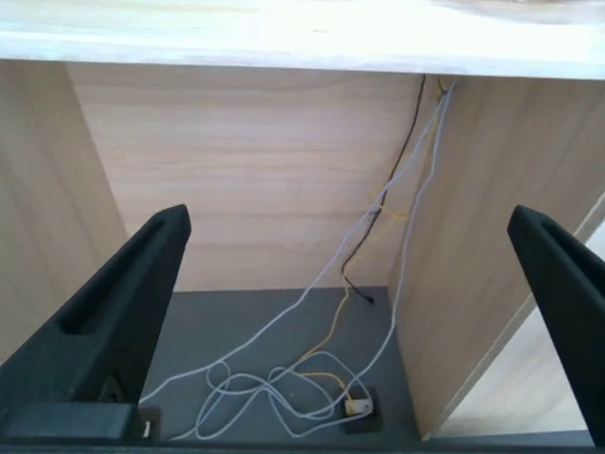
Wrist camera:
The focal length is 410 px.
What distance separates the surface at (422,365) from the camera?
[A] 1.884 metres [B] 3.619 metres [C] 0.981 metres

C

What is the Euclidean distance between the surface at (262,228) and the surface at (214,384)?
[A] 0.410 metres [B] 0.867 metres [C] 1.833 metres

A

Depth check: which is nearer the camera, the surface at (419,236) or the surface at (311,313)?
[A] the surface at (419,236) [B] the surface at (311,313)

A

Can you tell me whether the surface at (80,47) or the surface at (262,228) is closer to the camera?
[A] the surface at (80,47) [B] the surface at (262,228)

A

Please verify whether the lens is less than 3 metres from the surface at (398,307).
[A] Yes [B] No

A

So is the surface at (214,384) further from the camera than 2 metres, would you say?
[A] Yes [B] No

B

